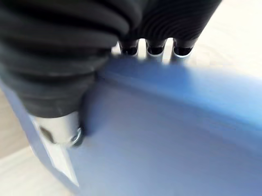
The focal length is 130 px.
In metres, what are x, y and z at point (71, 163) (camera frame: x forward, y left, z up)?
(0.166, 0.068, -0.076)

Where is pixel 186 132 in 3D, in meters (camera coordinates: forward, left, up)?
(0.078, -0.037, -0.017)

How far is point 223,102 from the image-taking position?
6.9 centimetres

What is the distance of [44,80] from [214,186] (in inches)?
5.20

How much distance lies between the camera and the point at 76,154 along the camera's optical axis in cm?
14.9

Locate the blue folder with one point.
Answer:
(164, 135)

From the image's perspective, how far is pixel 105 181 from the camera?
166 millimetres

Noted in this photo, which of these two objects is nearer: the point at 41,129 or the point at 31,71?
the point at 31,71

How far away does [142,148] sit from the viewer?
9.7cm

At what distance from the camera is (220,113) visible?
0.064 metres

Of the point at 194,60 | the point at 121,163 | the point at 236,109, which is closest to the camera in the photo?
the point at 236,109

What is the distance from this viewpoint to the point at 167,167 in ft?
0.344

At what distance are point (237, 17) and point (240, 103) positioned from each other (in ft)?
0.471

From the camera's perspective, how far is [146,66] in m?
0.083

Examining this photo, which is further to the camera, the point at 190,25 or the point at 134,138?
the point at 134,138

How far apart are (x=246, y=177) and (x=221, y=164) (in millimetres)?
14

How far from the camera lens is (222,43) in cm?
15.6

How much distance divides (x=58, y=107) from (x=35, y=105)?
19 millimetres
